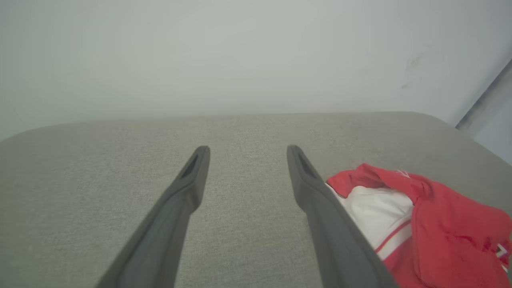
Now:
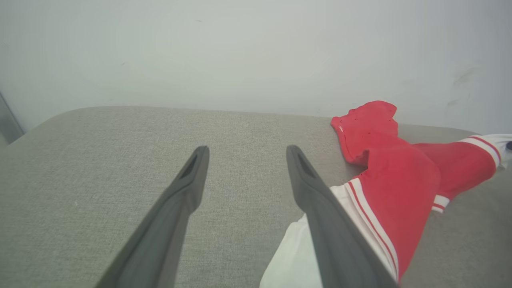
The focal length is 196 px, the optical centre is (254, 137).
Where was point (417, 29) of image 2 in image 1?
[370, 20]
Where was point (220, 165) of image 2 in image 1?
hidden
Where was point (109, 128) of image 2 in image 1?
[59, 155]
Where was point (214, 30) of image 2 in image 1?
[165, 32]
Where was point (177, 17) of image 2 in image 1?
[122, 21]
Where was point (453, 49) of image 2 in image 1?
[404, 37]
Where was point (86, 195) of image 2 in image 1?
[40, 237]
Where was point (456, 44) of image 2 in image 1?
[407, 32]
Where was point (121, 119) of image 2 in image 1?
[72, 141]
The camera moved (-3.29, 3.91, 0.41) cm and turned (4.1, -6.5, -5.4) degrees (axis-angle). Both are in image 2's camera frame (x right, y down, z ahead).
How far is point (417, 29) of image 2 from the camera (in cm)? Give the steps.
In image 1: (370, 20)
Lens distortion: too large to triangulate
Depth by eye ≈ 51.7 cm
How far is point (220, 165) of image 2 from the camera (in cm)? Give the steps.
In image 1: hidden, so can't triangulate
Depth by eye ≈ 27.8 cm
